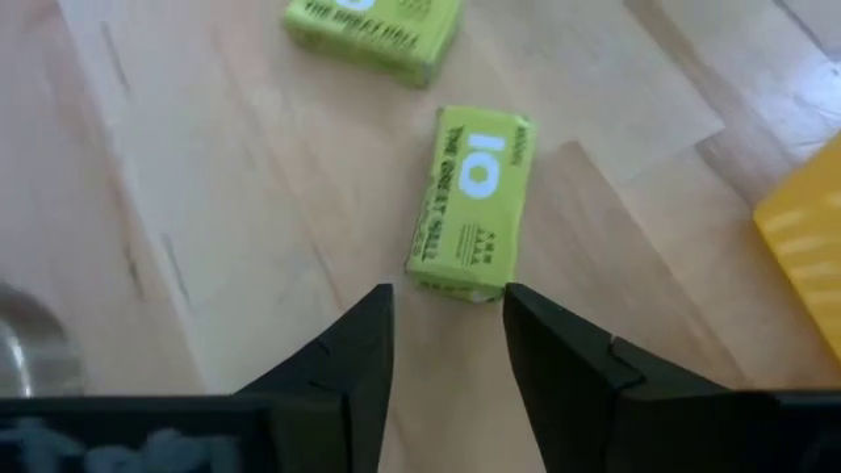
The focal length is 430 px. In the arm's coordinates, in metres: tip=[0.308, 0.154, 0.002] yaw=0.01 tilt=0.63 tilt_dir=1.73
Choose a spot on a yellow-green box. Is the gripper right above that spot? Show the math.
Yellow-green box: at (473, 197)
Going straight down, the gripper lands at: (460, 312)
Gap right in the image: about 0.004 m
Gap up in the image: about 0.029 m
Image right, in the arm's axes = (cos(yaw), sin(yaw)) = (cos(0.01), sin(0.01)) = (1.000, 0.010)
Image up, in the arm's axes = (-sin(yaw), cos(yaw)) = (-0.010, 1.000)
Move = gap right * image right + gap up * image up = 0.004 * (1.000, 0.010) + 0.029 * (-0.010, 1.000) = (0.004, 0.029) m
Target = tip + move = (0.308, 0.154) + (0.004, 0.029) = (0.312, 0.183) m
Distance to move = sqrt(0.004^2 + 0.029^2) = 0.029 m
Lined up (within 0.02 m)? 0.029 >= 0.02, so no
